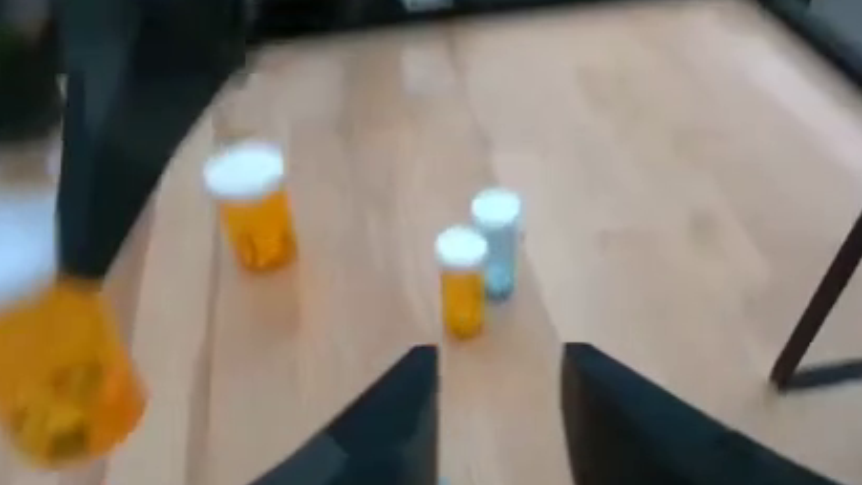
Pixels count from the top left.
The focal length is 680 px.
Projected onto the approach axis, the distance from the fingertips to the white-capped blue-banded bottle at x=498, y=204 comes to 25cm.
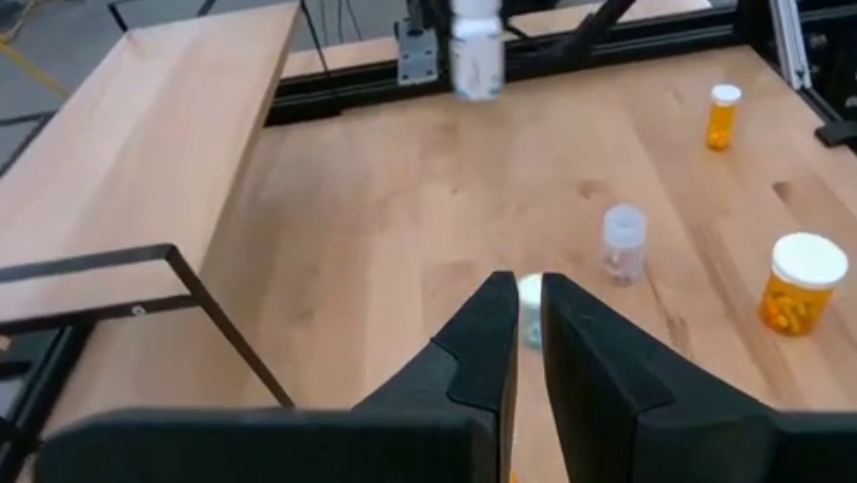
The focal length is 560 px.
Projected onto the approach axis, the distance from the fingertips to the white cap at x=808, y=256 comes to 24cm.
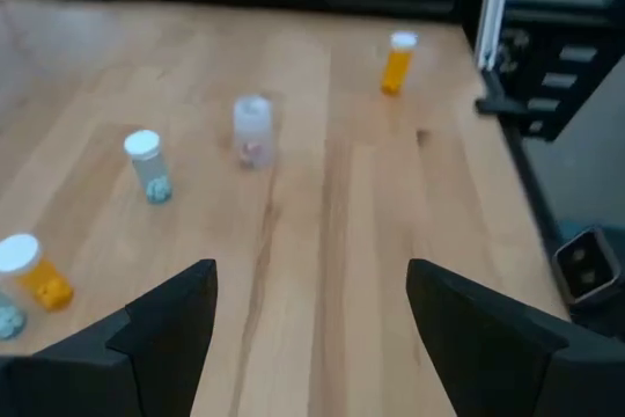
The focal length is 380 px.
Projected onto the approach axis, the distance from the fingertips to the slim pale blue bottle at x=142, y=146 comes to 18cm.
